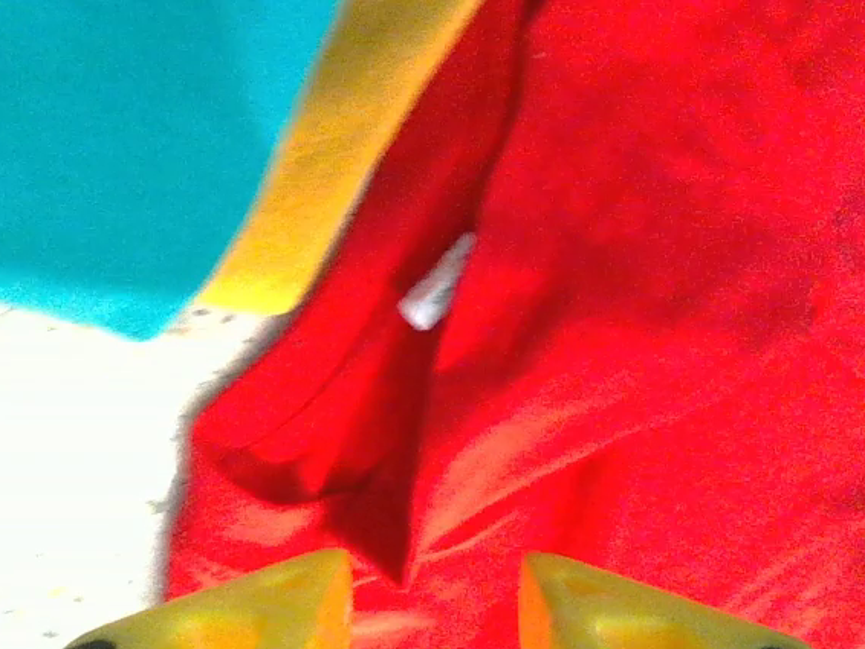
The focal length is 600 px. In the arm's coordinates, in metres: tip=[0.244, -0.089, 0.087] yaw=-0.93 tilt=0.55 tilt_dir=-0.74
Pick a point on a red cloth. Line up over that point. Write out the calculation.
Red cloth: pixel (659, 393)
Spot straight below the gripper: (289, 410)
Error right in the image ≈ 0.105 m
Error up in the image ≈ -0.007 m, after correcting for the viewing angle (in raw pixels, the point is above the landing spot)
Image right, in the arm's axes = (cos(yaw), sin(yaw)) = (cos(-0.93), sin(-0.93)) = (0.598, -0.802)
Image up, in the arm's axes = (-sin(yaw), cos(yaw)) = (0.802, 0.598)
Move = error right × image right + error up × image up = 0.105 × (0.598, -0.802) + (-0.007) × (0.802, 0.598) = (0.057, -0.088) m
New position = tip + move = (0.244, -0.089) + (0.057, -0.088) = (0.301, -0.177) m
Length of the move = √(0.057² + (-0.088)²) = 0.105 m
Already lined up (within 0.02 m)? 0.105 ≥ 0.02, so no
